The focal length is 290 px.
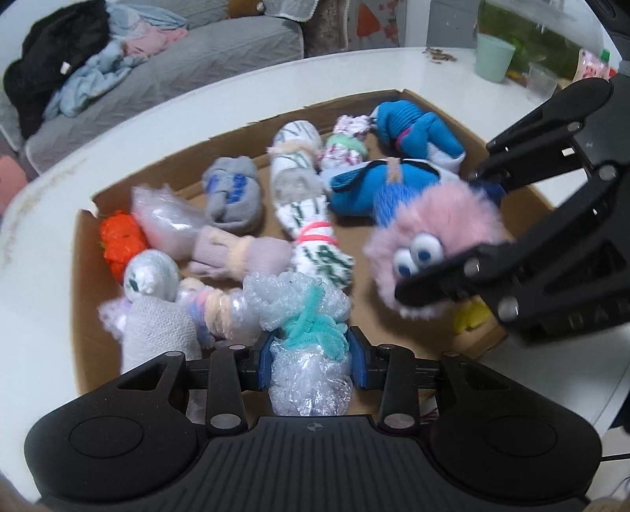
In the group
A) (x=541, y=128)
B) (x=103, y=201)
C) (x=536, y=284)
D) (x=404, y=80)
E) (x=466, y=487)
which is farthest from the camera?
(x=404, y=80)

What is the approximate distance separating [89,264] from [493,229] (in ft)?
0.81

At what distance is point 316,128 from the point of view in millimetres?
245

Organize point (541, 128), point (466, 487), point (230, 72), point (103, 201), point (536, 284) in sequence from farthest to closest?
point (230, 72) > point (103, 201) > point (541, 128) > point (536, 284) > point (466, 487)

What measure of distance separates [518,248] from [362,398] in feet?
0.37

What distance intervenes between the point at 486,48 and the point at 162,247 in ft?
1.84

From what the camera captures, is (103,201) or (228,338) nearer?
(228,338)

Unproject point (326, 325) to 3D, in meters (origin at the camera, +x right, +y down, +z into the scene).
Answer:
(0.006, 0.025, 0.131)

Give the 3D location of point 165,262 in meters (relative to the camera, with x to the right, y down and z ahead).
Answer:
(-0.088, -0.004, 0.160)

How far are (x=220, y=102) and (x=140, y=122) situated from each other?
132mm

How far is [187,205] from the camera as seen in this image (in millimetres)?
189

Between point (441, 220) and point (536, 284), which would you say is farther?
point (441, 220)

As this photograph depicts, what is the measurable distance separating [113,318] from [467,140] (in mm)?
279

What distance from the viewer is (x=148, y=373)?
8.1 centimetres

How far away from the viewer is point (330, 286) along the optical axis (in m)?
0.14

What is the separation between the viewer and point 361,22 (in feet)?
3.38

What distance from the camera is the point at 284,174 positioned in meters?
0.19

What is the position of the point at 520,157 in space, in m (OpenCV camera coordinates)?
(0.097, -0.052, 0.106)

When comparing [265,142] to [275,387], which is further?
[265,142]

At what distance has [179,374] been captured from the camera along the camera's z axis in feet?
0.27

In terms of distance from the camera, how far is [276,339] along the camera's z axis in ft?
0.42

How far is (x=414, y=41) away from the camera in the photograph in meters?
1.16

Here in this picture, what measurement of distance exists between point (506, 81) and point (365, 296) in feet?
1.81
